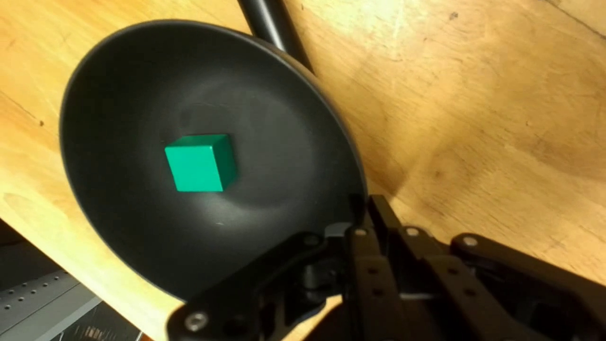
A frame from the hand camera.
Now determine: the point at column 404, row 156 or the point at column 29, row 32, which is farther from the camera?
A: the point at column 404, row 156
B: the point at column 29, row 32
B: the point at column 29, row 32

If I'm looking through this camera, how far away is the point at column 244, row 223?
A: 45 cm
B: 24 cm
B: 24 cm

Relative to the point at column 386, row 253, how far back does the point at column 43, row 43 sit?
A: 18 cm
B: 35 cm
A: 18 cm

From the camera's point of view, is the point at column 35, row 187 or the point at column 473, row 118 farther away?
A: the point at column 35, row 187
B: the point at column 473, row 118
A: the point at column 35, row 187

how far is it the point at column 244, row 223 to the point at column 43, row 43
A: 26 cm
B: 45 cm
A: 26 cm

Give the 3D distance separating the point at column 386, row 253 and the point at column 29, row 32.
A: 69 cm
B: 37 cm
B: 37 cm

